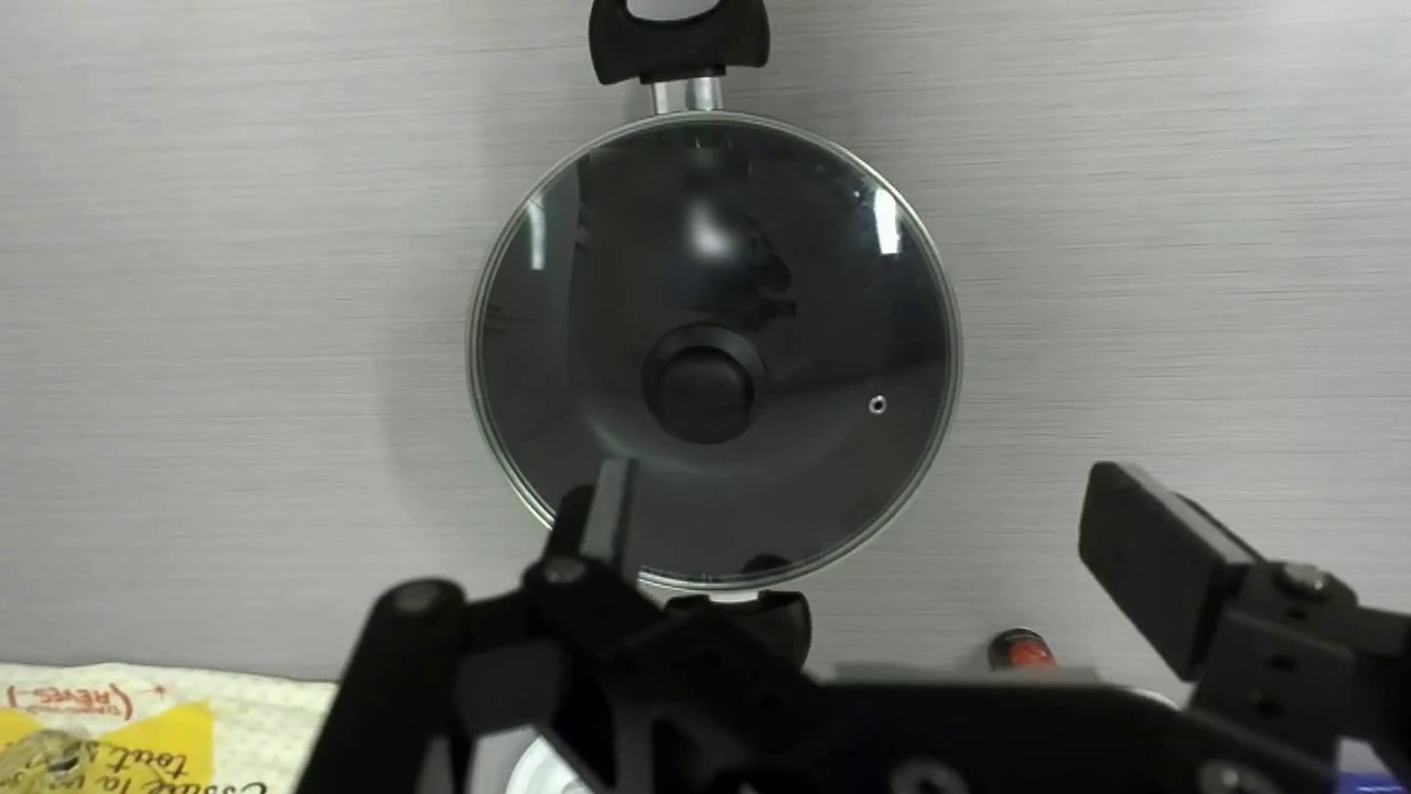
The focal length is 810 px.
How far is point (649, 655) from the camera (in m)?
0.093
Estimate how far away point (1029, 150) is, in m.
0.469
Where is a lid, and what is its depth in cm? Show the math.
Location: (664, 312)
Edge pixels: (506, 227), (926, 468)
Span in the image = sqrt((926 - 506)**2 + (468 - 227)**2) = 484 px
True span ~ 23.9 cm
Depth = focal length * true span / span in the image = 810 * 23.9 / 484 = 40.0 cm
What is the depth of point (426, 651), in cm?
9.9
